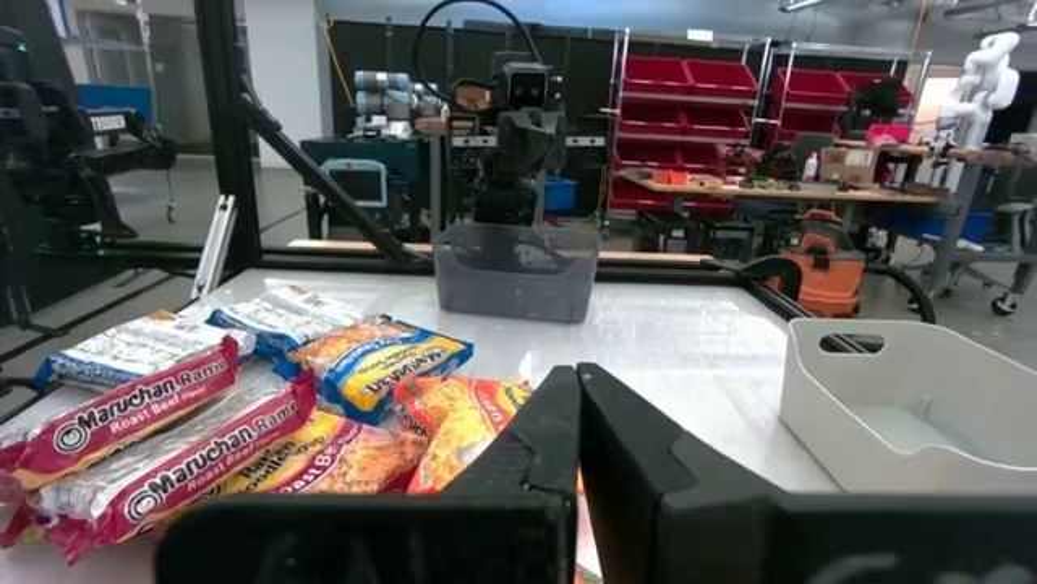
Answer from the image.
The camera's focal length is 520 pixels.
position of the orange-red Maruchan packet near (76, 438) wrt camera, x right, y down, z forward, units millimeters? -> (-222, 72, 259)
